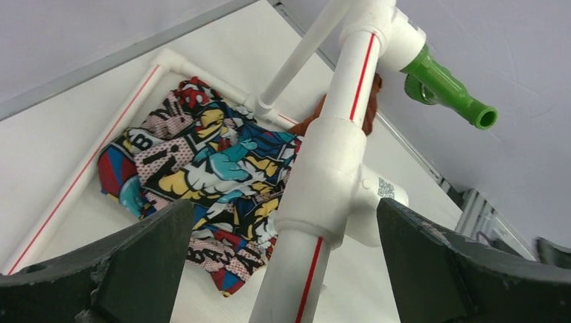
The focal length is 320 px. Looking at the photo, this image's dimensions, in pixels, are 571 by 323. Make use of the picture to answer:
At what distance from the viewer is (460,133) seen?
2.490 ft

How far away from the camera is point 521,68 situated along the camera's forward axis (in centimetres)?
60.7

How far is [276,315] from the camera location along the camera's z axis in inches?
4.96

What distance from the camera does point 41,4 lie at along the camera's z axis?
1.261 feet

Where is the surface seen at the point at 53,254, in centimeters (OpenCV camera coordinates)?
(-29.4, 11.9, 40.7)

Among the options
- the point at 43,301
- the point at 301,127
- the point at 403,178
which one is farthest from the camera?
the point at 403,178

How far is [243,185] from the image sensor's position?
0.51 meters

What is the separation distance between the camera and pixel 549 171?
68.5 centimetres

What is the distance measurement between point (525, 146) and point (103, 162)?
80.4cm

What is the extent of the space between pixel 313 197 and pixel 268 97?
449mm

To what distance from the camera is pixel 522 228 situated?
0.80 metres

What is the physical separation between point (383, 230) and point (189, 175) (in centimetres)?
35.7

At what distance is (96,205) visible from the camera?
44.9 centimetres

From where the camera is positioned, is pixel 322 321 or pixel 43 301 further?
pixel 322 321

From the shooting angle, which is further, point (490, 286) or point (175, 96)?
point (175, 96)

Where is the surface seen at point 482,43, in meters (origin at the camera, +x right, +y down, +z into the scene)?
(0.385, -0.230, 0.622)

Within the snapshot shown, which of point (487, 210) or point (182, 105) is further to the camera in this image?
point (487, 210)

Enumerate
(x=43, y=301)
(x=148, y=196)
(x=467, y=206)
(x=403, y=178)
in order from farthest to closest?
(x=467, y=206)
(x=403, y=178)
(x=148, y=196)
(x=43, y=301)

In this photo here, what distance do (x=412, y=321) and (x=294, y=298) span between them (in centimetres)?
4.5

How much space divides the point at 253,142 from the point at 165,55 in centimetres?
21.8

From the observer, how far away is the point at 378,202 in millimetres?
155

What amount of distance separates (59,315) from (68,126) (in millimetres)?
494

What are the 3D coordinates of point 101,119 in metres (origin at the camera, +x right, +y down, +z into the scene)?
(-0.281, -0.064, 0.491)
